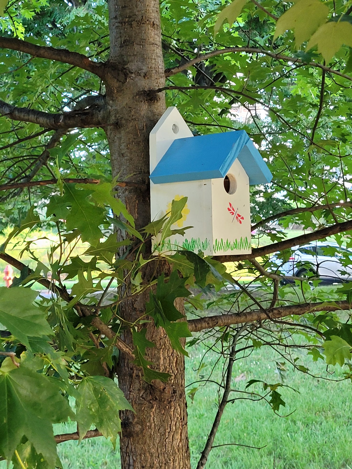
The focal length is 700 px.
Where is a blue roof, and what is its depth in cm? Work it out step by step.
Location: (211, 158)
Edge pixels: (157, 164), (259, 155)
Size in pixels = sqrt((259 - 157)^2 + (164 - 155)^2) = 102 px
Real size: about 18.8 cm
Distance = focal length * real size / size in pixels = 700 * 18.8 / 102 = 129.0 cm
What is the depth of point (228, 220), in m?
1.324
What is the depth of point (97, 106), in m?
1.387
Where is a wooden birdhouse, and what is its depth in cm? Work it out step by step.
Location: (204, 185)
Edge pixels: (175, 107), (230, 253)
Size in pixels = sqrt((230 - 175)^2 + (253 - 107)^2) = 156 px
Real size: about 28.8 cm
Distance = focal length * real size / size in pixels = 700 * 28.8 / 156 = 129.2 cm
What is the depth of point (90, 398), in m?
0.955
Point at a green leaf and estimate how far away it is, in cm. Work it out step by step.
Location: (168, 309)
Edge pixels: (163, 274), (176, 349)
Size in pixels = sqrt((176 - 163)^2 + (349 - 274)^2) = 76 px
Real size: about 11.9 cm
Distance = focal length * real size / size in pixels = 700 * 11.9 / 76 = 109.6 cm
